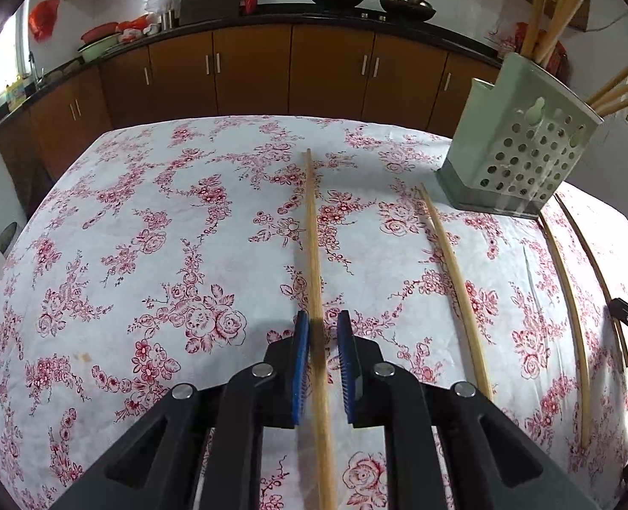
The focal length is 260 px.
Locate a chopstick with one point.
(314, 254)
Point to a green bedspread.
Green bedspread not found.
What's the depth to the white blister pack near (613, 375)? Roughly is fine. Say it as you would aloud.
White blister pack not found.
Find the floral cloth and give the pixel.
(154, 233)
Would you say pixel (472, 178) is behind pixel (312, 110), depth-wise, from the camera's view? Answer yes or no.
No.
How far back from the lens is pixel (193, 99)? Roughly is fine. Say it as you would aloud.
One hundred ten centimetres.
